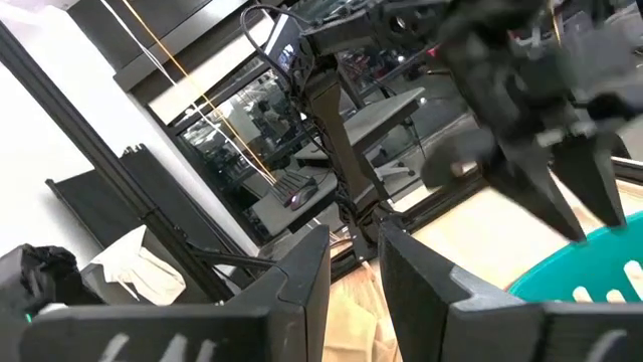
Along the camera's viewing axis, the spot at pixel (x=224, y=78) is 333.2 cm out.
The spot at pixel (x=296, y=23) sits 114.5 cm from the camera.
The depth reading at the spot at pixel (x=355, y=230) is 76.2 cm.
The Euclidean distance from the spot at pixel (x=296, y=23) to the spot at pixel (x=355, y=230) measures 79.1 cm.
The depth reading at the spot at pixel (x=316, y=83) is 52.0 cm.
